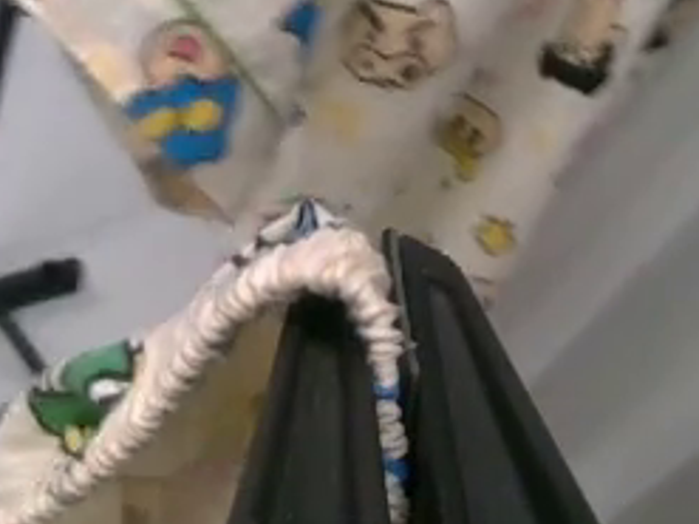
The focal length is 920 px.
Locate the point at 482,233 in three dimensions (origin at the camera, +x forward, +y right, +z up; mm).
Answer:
(539, 75, 17)

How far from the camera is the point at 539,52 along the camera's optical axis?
48.3cm

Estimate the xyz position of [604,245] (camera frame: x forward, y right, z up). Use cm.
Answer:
(109.2, 29.2, 2.0)

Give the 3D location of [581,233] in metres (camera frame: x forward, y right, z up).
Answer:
(1.114, 0.272, 0.034)

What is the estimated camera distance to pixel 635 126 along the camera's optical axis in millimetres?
1043

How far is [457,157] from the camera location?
50.6cm

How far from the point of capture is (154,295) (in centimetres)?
122.0

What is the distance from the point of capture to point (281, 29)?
32.7 cm

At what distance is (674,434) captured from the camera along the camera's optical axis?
3.503 ft

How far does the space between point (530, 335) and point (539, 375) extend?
0.168ft

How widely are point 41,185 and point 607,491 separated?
849 millimetres

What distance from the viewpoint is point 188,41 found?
309mm

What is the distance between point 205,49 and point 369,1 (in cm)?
10.1

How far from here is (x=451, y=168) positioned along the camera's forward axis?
0.510 meters

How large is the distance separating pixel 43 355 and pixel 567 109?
0.776 metres

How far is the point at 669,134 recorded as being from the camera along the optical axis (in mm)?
1018
